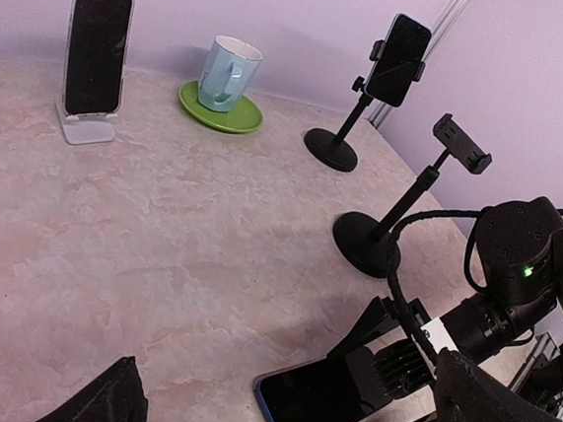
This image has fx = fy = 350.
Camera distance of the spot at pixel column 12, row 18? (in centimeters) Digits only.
38.0
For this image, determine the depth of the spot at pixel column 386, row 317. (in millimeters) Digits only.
275
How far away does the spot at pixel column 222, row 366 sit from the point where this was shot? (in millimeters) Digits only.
273
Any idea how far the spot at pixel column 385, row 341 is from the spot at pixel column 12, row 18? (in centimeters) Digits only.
72.0
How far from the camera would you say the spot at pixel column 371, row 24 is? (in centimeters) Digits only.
70.5
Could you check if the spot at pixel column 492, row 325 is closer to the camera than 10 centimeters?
No
